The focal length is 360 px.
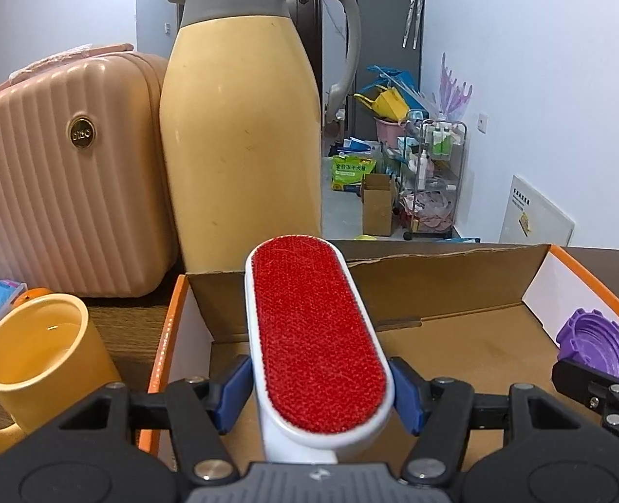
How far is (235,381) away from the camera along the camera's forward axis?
11.3 cm

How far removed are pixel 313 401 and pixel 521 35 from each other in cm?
153.3

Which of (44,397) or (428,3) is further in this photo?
(428,3)

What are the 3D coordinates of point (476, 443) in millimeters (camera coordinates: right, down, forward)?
(110, 126, 197)

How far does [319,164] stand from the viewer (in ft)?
1.057

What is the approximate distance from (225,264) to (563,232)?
3.465ft

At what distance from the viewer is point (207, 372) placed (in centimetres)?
25.5

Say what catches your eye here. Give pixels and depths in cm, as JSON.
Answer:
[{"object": "open cardboard box", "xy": [445, 286], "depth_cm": 29.4}, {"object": "red-faced lint brush", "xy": [318, 334], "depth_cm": 14.4}]

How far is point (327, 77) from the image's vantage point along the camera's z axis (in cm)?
401.8

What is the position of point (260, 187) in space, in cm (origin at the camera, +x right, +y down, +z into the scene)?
(-3.8, -5.0, 28.1)

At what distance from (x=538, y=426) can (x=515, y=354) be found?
222mm

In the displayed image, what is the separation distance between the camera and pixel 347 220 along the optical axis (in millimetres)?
2260

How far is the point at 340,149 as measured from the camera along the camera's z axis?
2.792 m

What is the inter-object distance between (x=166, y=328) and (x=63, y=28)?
2941mm

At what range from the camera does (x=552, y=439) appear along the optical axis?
0.057m

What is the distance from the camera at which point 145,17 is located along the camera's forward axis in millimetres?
2024

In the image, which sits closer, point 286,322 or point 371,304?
point 286,322

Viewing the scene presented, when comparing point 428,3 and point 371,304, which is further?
point 428,3
